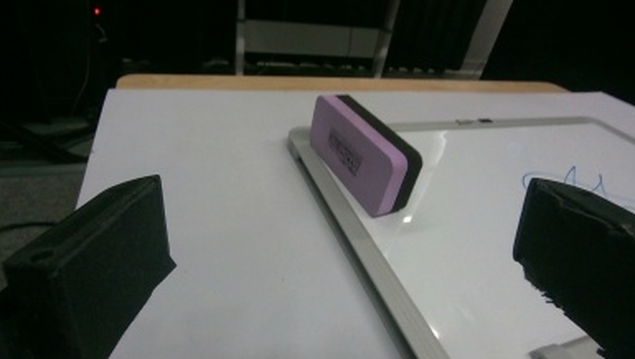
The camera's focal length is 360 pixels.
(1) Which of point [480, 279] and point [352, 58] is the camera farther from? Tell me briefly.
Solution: Depth comparison of point [480, 279] and point [352, 58]: the farther is point [352, 58].
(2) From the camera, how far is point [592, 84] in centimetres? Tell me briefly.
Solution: The range from the camera to point [592, 84] is 89.9 centimeters.
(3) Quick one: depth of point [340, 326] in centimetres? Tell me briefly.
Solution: Point [340, 326] is at a depth of 19.9 centimeters.
